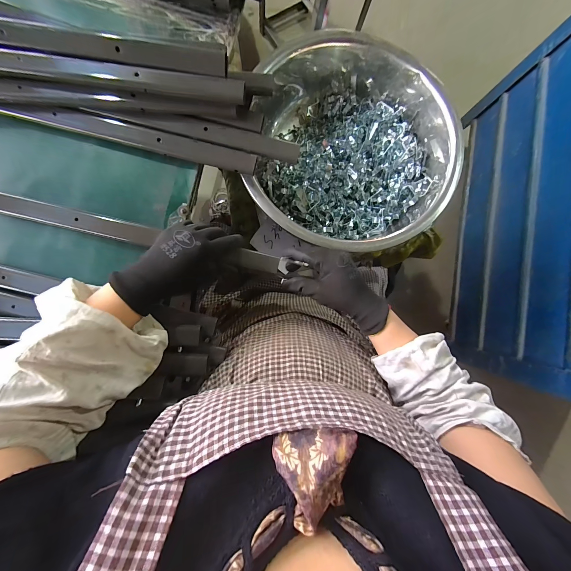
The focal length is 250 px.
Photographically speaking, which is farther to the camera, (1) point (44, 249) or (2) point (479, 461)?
(1) point (44, 249)

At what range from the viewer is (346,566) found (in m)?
0.149

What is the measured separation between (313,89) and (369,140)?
0.162m

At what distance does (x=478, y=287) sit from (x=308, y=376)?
0.862 meters

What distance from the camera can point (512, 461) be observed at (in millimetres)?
251

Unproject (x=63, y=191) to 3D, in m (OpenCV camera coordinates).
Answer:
(-0.319, -0.135, 0.362)

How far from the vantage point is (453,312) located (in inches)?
38.17

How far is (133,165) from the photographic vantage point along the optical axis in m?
0.374

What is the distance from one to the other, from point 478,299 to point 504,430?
713 millimetres

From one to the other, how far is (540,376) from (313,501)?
80.0cm

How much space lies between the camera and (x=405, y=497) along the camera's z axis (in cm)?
16.2

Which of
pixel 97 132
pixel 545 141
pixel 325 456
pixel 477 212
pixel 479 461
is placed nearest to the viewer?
pixel 325 456

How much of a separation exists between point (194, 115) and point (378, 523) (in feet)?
1.566

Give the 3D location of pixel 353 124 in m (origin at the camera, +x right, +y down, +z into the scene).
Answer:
(0.134, -0.316, 0.494)

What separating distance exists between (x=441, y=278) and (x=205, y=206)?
42.22 inches

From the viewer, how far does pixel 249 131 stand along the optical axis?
0.370m

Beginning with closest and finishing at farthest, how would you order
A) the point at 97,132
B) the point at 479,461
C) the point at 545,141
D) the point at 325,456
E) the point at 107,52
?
the point at 325,456 < the point at 479,461 < the point at 107,52 < the point at 97,132 < the point at 545,141

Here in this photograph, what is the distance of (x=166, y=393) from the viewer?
0.411 meters

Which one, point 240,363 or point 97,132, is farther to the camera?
point 97,132

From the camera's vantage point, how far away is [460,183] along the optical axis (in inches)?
40.01

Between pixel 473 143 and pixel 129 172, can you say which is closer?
pixel 129 172

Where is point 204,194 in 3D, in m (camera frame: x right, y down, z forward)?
(-0.344, -0.387, 1.066)

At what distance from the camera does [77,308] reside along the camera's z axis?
0.249m
